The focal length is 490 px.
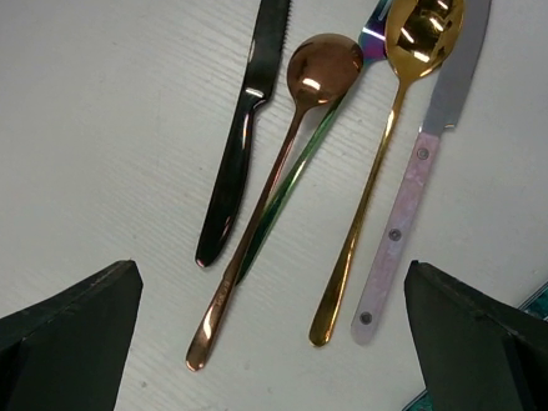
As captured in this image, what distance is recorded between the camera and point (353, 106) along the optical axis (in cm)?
27.8

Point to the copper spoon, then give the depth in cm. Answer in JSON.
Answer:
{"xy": [323, 69], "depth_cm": 27.1}

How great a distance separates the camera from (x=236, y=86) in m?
0.29

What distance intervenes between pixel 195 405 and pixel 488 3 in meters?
0.28

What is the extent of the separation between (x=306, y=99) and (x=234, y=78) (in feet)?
0.17

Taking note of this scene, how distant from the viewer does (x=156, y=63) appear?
0.993 feet

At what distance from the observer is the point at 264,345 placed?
0.27 m

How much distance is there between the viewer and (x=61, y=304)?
0.11 m

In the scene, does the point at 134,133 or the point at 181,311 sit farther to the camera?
the point at 134,133

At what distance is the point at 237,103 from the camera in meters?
0.29

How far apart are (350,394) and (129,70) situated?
22.9 cm

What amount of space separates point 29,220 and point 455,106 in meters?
0.26

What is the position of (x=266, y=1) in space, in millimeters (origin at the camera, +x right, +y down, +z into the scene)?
(-5, -122, 295)

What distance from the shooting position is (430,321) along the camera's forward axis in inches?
4.92

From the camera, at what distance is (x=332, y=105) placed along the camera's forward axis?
0.28m

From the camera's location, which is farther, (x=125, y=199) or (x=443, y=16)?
(x=125, y=199)

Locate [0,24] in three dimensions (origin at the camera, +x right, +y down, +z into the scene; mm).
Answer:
(-184, -122, 326)

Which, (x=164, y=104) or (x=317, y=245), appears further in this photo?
(x=164, y=104)
